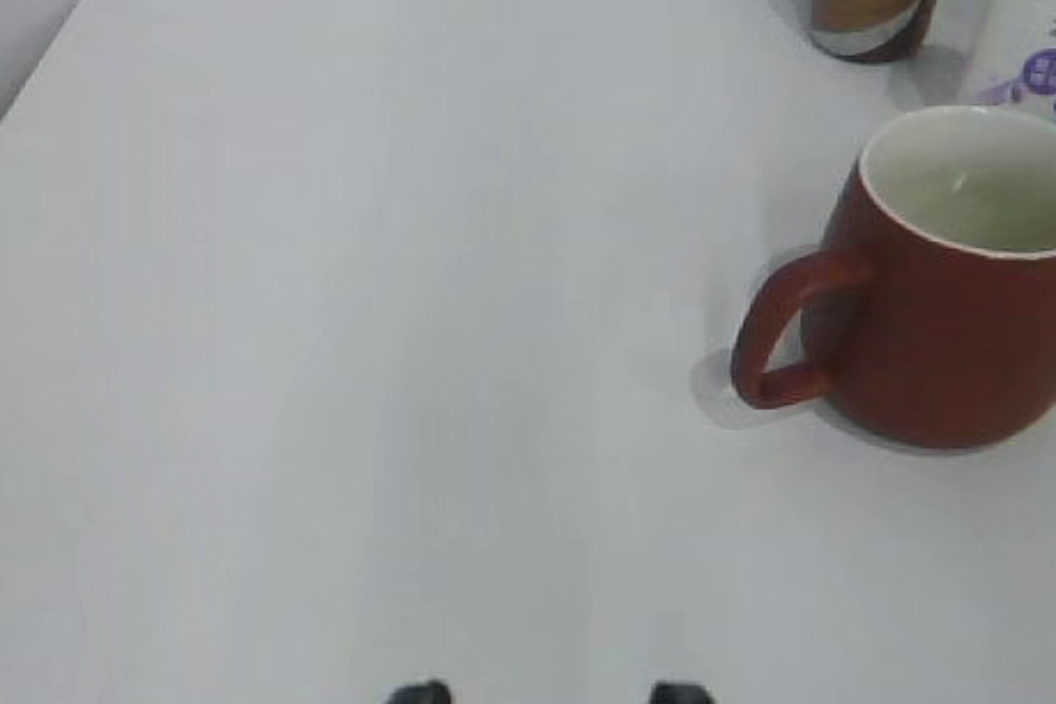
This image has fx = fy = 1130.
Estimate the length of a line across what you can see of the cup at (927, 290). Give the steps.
Actual size ≈ 11.1 cm
Edges: (888, 441), (976, 107)
Size in the image = √((976 - 888)² + (441 - 107)²) = 345 px
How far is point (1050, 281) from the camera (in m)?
0.325
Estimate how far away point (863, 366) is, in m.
0.364
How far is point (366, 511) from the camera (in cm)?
36.2
